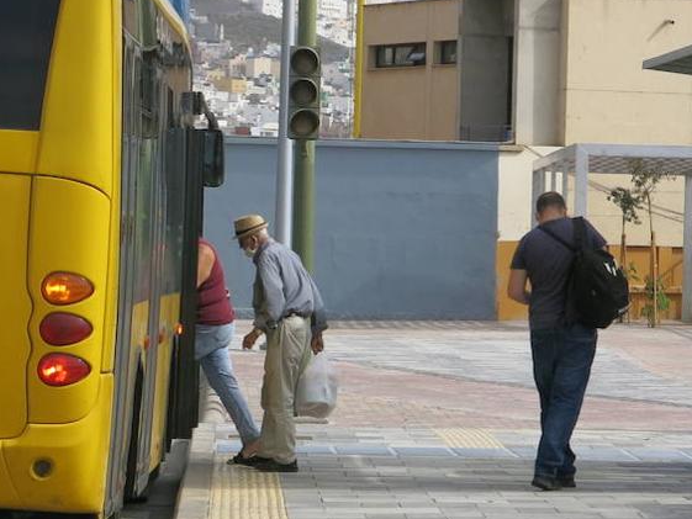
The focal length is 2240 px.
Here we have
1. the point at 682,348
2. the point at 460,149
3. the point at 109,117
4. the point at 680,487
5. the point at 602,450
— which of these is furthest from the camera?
the point at 460,149

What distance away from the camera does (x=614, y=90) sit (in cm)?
5837

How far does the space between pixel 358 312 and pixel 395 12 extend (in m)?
28.9

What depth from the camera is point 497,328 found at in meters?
38.1

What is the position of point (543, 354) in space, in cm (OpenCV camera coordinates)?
(114, 55, 1307)

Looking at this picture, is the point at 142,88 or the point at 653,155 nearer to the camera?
the point at 142,88

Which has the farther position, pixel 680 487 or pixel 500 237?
pixel 500 237

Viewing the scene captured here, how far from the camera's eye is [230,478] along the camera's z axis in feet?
43.6

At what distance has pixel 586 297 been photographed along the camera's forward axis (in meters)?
12.8

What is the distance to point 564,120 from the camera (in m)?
58.8

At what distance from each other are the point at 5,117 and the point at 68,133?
265 millimetres

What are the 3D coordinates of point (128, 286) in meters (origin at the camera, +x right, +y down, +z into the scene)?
(-0.97, 0.12, 10.00)

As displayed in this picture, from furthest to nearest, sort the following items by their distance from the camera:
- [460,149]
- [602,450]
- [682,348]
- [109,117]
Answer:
[460,149] > [682,348] > [602,450] > [109,117]

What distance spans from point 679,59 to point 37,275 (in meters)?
8.16

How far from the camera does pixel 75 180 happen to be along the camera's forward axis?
9.00 m

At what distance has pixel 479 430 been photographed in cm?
1744

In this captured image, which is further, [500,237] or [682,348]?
[500,237]

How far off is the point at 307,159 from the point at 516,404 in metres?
3.93

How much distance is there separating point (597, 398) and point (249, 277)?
17859 millimetres

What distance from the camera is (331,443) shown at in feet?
52.5

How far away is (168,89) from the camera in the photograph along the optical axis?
473 inches

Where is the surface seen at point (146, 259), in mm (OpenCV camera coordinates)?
(-982, 0, 10960)

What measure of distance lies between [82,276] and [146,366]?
2401 mm
